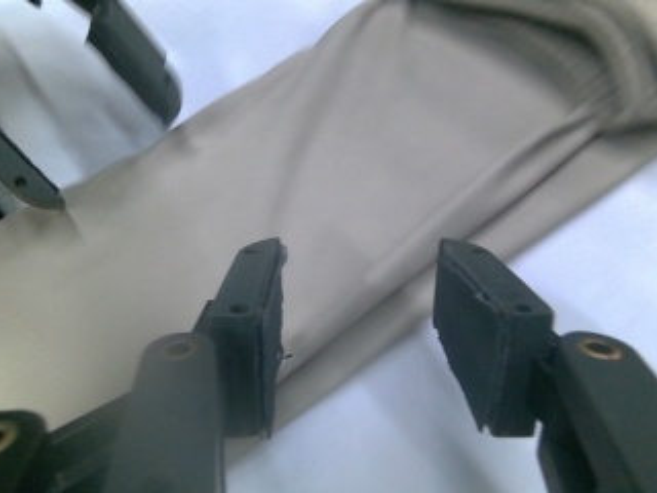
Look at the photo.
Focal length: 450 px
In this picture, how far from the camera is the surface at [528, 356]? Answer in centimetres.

Close to 6.9cm.

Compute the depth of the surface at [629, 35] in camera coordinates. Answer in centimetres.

The camera is 16.4cm from the surface at [629, 35].

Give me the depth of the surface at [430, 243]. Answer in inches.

5.7in or so.

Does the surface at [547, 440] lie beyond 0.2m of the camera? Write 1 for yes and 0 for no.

0

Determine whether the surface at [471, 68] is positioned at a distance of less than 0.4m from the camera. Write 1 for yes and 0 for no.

1

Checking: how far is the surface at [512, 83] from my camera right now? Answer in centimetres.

16.9cm, roughly.

